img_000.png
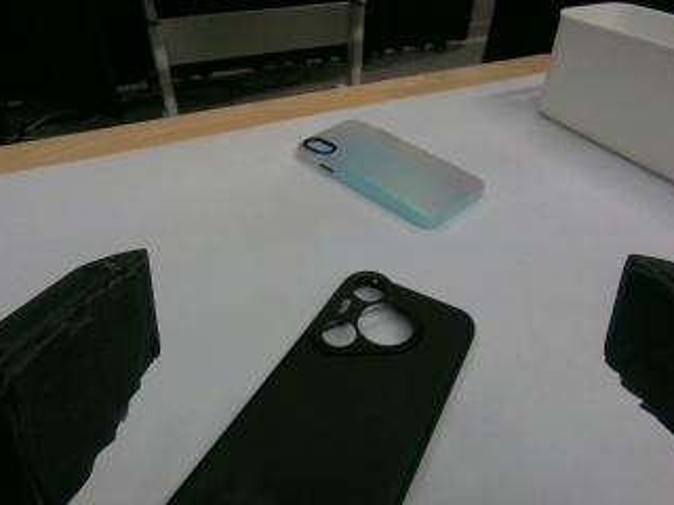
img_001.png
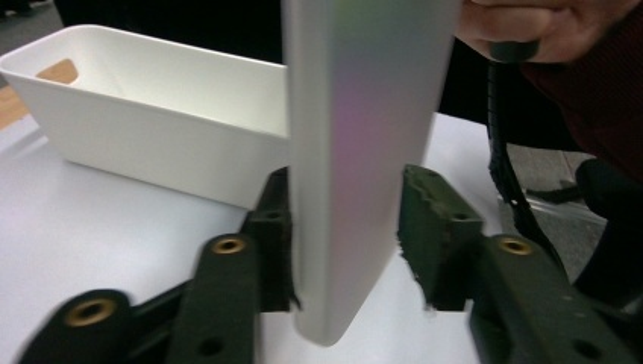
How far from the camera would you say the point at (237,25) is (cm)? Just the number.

91.8

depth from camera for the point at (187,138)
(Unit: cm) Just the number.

24.0

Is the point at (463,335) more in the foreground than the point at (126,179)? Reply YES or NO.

YES.

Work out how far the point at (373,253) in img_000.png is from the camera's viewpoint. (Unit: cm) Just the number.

29.6

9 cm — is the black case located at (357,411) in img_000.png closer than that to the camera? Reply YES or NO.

NO.

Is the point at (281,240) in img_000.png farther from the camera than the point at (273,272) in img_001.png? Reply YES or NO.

YES.

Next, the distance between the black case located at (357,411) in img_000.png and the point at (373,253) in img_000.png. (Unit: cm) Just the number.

11.8

